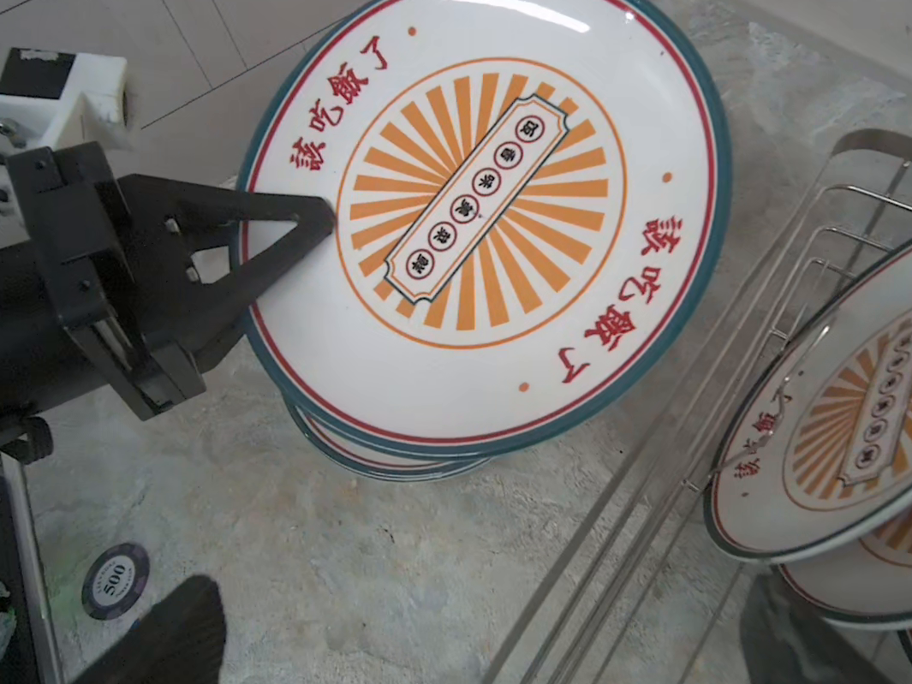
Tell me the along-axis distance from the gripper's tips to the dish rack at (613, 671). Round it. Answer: 11 cm
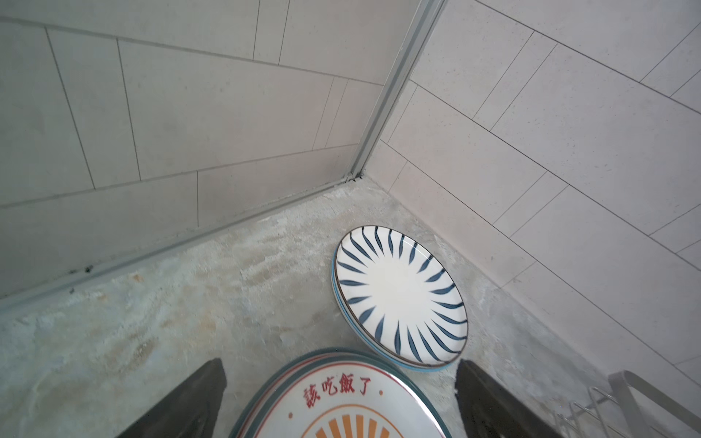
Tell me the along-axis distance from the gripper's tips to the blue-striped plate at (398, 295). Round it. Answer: 20 cm
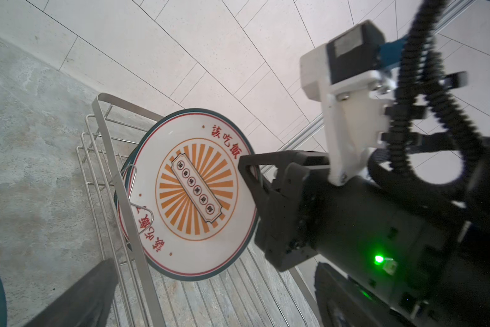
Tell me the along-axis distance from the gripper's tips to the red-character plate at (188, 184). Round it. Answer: 15 cm
